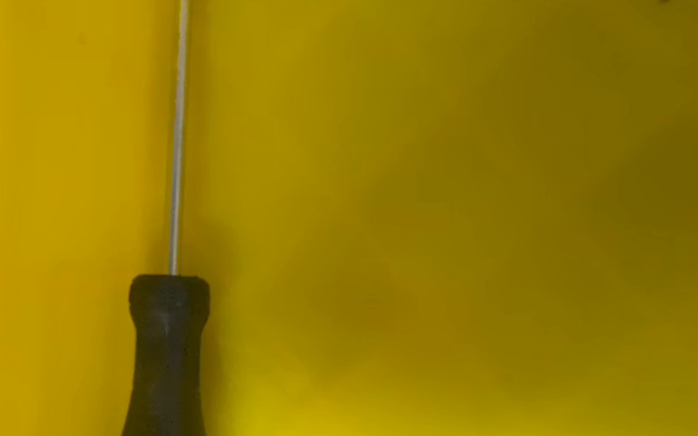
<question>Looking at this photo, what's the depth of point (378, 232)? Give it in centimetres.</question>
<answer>15.8</answer>
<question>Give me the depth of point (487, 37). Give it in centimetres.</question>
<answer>16.2</answer>
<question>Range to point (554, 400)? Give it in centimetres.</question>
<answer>15.2</answer>
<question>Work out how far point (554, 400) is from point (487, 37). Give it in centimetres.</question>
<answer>8.2</answer>
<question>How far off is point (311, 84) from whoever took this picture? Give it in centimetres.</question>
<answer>16.2</answer>
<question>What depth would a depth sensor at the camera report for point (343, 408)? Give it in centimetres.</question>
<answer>15.4</answer>
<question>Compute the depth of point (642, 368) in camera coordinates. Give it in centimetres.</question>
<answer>15.2</answer>
